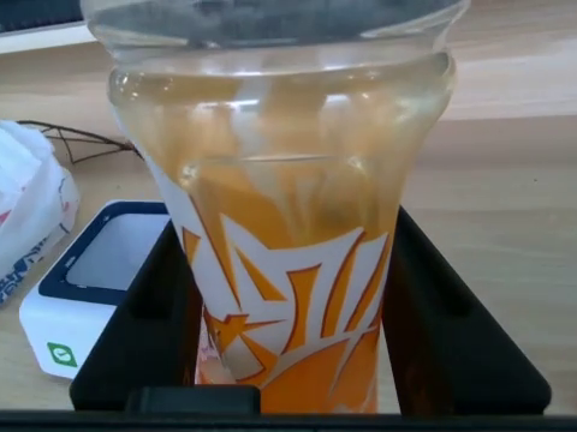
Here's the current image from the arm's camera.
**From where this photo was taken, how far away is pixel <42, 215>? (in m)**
It's roughly 0.337 meters from the lens.

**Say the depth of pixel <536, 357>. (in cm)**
Roughly 23.2 centimeters from the viewpoint.

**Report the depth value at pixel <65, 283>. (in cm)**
Pixel <65, 283> sits about 22.4 centimeters away.

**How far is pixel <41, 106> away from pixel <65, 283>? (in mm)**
About 534 millimeters, straight-line.

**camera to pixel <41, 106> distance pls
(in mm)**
It's roughly 619 millimeters from the lens.

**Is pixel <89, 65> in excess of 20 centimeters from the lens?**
Yes.

